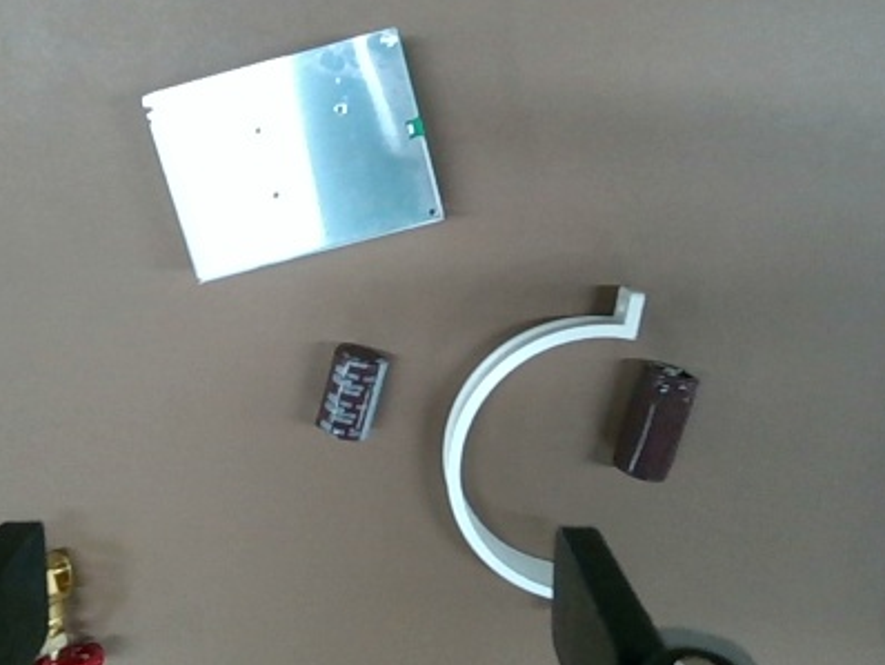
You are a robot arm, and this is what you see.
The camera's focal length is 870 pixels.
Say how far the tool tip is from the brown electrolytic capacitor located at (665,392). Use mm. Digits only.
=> 349
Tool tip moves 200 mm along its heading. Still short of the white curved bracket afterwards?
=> Yep.
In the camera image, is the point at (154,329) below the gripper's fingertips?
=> Nope.
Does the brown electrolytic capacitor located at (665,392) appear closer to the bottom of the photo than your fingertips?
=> Nope.
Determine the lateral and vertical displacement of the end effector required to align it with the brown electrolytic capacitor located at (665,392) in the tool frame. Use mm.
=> right by 178; down by 42
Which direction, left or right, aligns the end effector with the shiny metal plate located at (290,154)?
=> left
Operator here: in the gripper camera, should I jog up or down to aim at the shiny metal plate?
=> up
